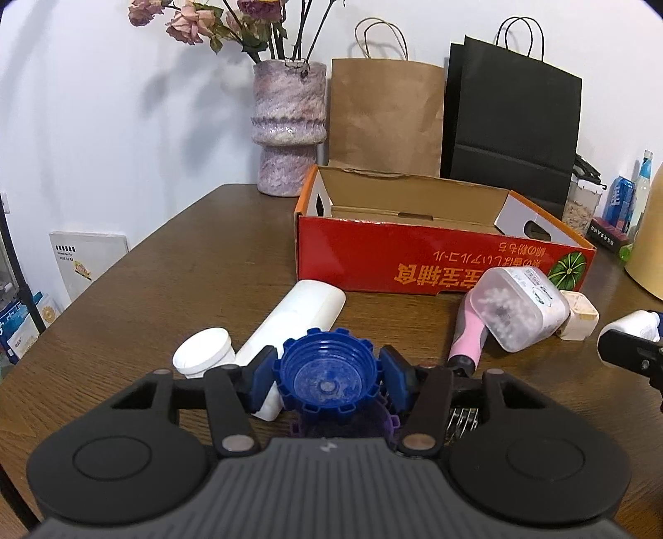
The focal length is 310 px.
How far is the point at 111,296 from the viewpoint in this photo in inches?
9.91

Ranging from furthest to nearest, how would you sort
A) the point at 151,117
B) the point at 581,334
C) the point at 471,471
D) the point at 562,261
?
1. the point at 151,117
2. the point at 562,261
3. the point at 581,334
4. the point at 471,471

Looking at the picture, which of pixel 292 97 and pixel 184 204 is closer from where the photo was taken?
pixel 292 97

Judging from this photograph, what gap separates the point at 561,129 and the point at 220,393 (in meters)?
0.628

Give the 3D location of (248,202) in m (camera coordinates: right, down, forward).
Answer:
(-0.138, -0.127, 0.502)

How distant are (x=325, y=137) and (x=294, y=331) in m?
0.413

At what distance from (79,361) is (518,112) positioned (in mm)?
668

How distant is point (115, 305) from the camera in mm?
241

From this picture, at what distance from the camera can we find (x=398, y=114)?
0.478 meters

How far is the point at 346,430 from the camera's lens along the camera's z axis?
0.127m

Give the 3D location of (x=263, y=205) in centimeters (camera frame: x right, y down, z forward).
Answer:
(-10.9, -11.7, 49.0)

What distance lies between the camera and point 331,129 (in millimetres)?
525

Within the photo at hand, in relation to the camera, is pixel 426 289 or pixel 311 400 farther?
pixel 426 289

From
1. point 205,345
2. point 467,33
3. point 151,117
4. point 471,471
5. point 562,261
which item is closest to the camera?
point 471,471

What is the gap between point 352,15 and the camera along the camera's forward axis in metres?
0.438

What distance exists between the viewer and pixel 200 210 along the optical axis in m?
0.461

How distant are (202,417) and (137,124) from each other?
28.89 inches

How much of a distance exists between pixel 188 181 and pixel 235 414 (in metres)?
0.705

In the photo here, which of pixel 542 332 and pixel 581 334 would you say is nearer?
pixel 542 332

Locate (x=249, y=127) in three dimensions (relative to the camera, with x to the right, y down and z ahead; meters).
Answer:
(-0.168, -0.312, 0.578)

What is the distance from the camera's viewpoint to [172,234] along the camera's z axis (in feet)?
1.254

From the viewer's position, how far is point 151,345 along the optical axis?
205 millimetres

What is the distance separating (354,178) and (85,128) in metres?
0.772
